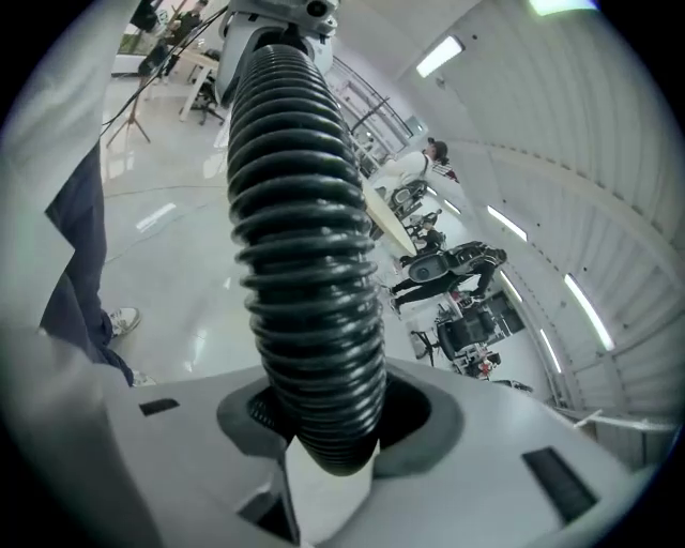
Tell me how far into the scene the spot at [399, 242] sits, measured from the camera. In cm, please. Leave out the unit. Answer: 75.5
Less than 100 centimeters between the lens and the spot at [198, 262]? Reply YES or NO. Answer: YES
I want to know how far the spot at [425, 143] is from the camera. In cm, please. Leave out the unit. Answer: 288.4
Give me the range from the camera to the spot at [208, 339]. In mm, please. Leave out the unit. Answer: 563
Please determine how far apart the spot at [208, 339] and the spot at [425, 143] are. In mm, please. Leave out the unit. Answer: 4825
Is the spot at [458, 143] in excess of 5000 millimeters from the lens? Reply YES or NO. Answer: NO
